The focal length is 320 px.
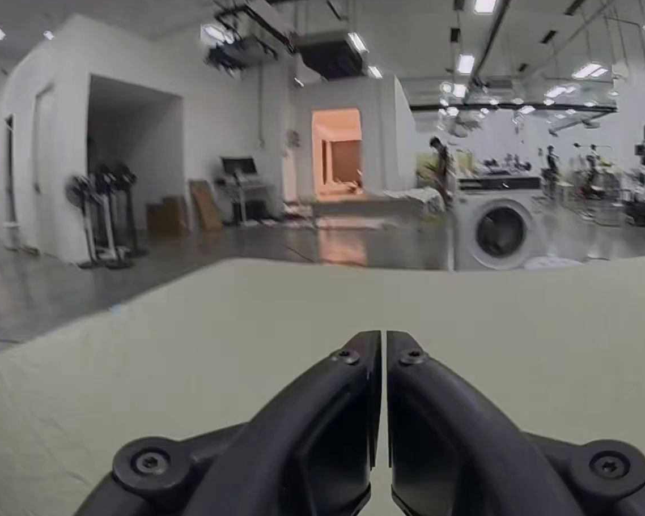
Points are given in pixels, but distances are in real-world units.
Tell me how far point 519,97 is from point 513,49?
1.488 metres

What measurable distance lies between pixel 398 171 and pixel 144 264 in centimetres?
531.4

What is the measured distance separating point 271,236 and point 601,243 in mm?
4562

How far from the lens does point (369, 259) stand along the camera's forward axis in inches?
133.12

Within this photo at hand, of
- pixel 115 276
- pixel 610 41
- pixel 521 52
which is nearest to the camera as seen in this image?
pixel 115 276

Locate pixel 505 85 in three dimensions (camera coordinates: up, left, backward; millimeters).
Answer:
(4315, -4595, -6397)

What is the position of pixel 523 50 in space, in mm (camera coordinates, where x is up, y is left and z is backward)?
(5506, -5324, -6170)

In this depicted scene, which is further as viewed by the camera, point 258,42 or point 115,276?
point 258,42

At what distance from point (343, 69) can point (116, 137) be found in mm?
4989

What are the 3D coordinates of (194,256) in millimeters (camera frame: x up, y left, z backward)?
(-27, 1589, -3840)

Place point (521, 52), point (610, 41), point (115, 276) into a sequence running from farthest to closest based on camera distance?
point (521, 52) > point (610, 41) > point (115, 276)

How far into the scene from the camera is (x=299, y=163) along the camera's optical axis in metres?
7.232

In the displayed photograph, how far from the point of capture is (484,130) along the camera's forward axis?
263.48 inches

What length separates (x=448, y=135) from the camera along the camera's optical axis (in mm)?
7155

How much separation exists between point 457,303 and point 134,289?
2.803 metres

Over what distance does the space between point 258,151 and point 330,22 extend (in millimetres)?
4269

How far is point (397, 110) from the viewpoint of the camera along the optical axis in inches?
253.52

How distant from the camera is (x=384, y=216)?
80.81 inches

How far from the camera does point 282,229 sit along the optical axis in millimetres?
5685

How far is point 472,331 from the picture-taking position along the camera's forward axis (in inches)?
23.21

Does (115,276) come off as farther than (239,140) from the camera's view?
No

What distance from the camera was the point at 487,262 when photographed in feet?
6.426

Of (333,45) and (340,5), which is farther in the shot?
(340,5)
